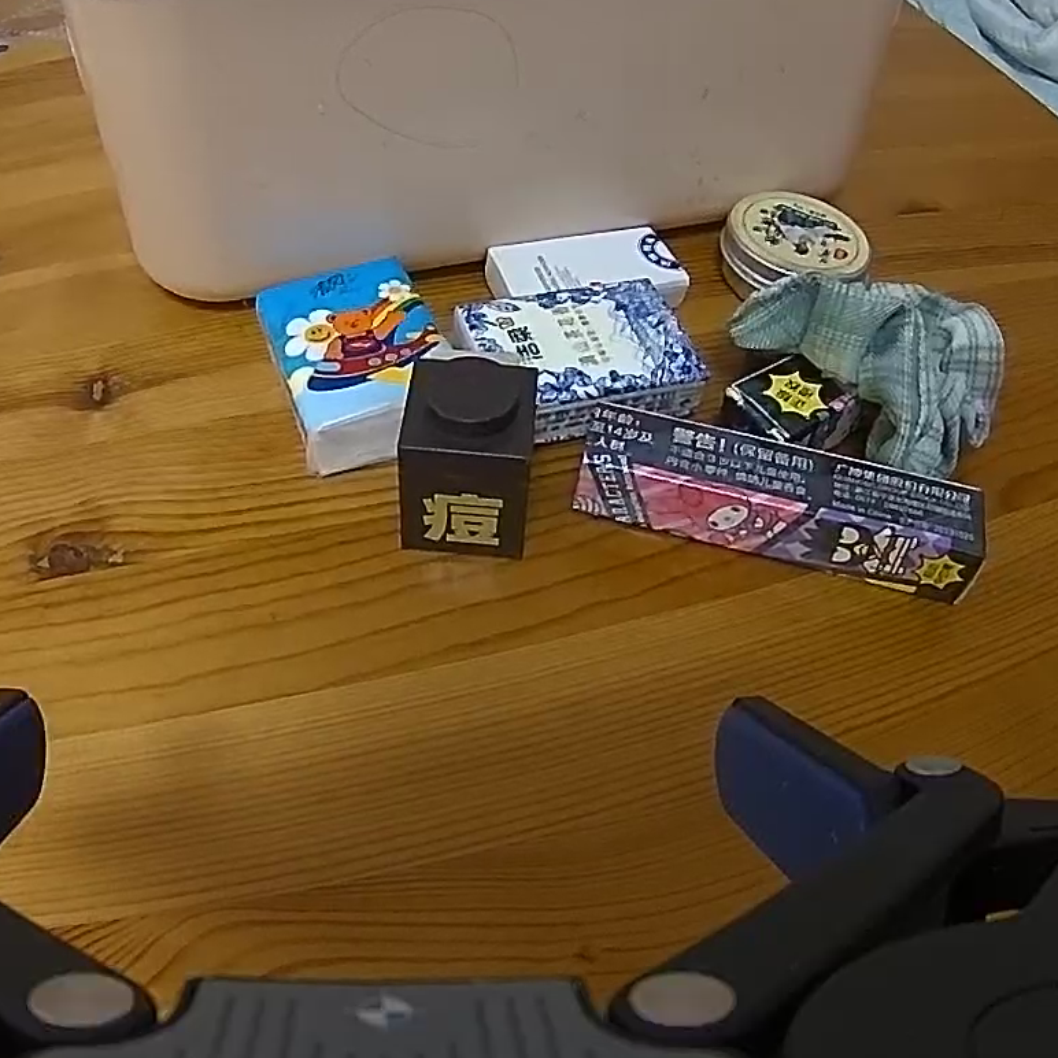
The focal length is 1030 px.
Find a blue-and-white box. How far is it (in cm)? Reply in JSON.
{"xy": [583, 352], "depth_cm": 28.6}
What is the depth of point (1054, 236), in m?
0.365
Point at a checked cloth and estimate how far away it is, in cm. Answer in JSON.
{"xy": [884, 359], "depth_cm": 25.0}
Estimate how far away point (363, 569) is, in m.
0.268
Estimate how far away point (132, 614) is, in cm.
26.0
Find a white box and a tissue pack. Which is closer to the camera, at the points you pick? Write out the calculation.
White box: pixel (589, 259), depth ~ 32.8 cm
Tissue pack: pixel (343, 366), depth ~ 28.6 cm
Comparison: 28.6 < 32.8
Closer to the camera: tissue pack
